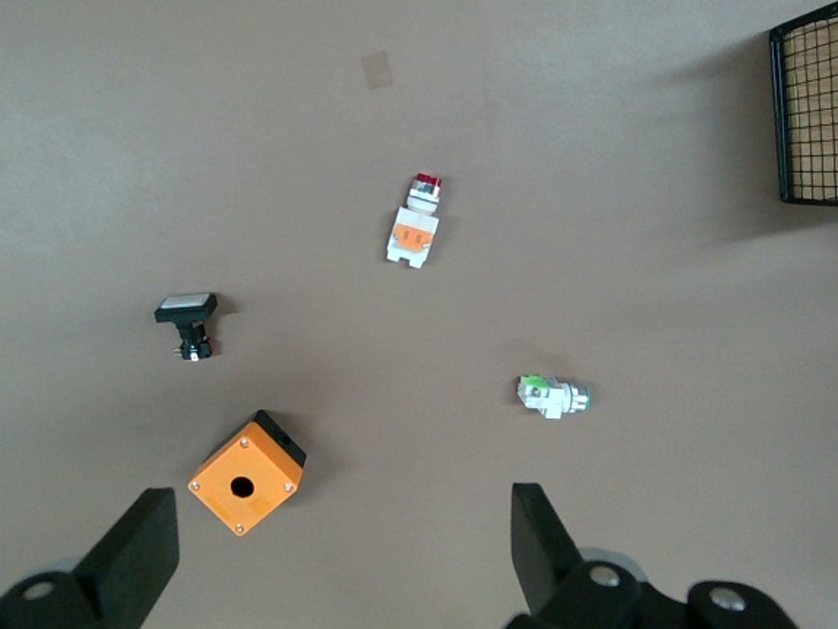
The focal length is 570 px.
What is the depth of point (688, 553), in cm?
59.2
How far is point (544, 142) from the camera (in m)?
0.517
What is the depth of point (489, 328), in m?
0.549
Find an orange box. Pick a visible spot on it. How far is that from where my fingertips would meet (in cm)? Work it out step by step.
Where the fingertips would meet: pixel (347, 498), depth ≈ 16.4 cm
Orange box: pixel (253, 471), depth ≈ 51.2 cm
Forward = object depth − fingertip depth = 51.2 − 16.4 = 34.8 cm
Right of the fingertips ≈ -10.7 cm
Down from the fingertips ≈ 10.7 cm
Straight-line distance = √(forward² + right² + down²) = √(34.8² + (-10.7)² + 10.7²) = 37.9 cm
